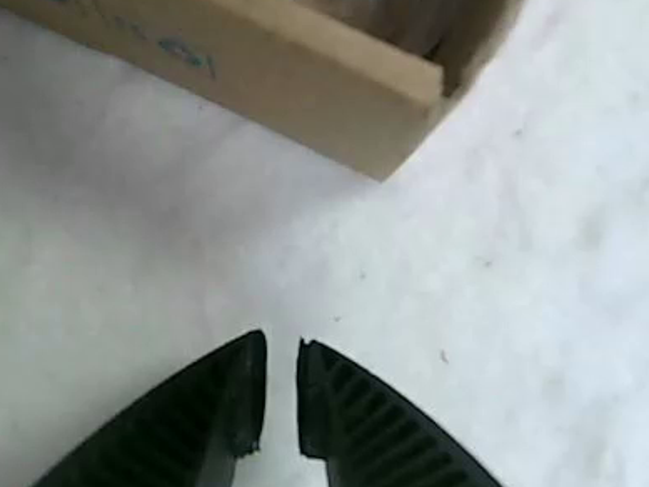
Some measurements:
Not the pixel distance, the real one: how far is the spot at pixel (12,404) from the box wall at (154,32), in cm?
Roughly 7.1 cm in a straight line.
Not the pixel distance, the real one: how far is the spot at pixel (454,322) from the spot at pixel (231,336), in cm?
Roughly 4.1 cm in a straight line.
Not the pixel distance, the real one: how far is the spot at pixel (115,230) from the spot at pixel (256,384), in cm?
Roughly 4.1 cm in a straight line.
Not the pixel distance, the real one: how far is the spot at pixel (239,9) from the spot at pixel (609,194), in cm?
Roughly 8.4 cm in a straight line.
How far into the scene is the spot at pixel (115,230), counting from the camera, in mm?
139 mm or so.
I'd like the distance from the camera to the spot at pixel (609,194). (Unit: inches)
The camera is 5.7 in from the spot at pixel (609,194).
